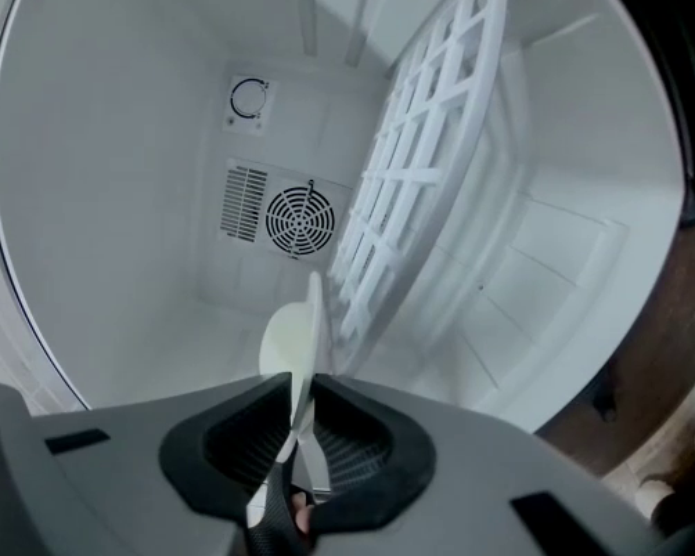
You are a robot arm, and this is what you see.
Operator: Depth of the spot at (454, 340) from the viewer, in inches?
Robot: 11.4 in.
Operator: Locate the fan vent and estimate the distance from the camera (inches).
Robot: (299, 219), 9.0 in
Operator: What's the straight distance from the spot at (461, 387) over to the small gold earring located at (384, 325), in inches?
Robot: Can't see any small gold earring.
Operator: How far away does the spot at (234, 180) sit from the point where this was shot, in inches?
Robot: 8.1 in.
